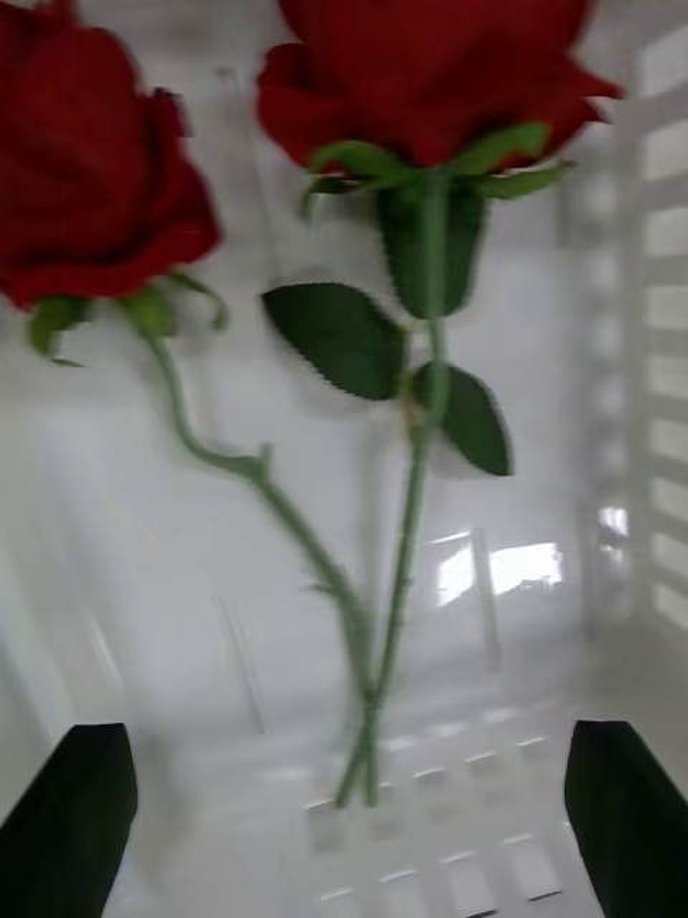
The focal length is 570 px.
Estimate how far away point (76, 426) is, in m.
0.204
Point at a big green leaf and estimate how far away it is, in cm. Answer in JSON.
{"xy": [347, 339], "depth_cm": 19.8}
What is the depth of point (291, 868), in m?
0.233
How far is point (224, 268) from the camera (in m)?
0.198
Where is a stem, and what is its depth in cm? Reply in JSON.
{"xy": [436, 182], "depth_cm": 17.4}
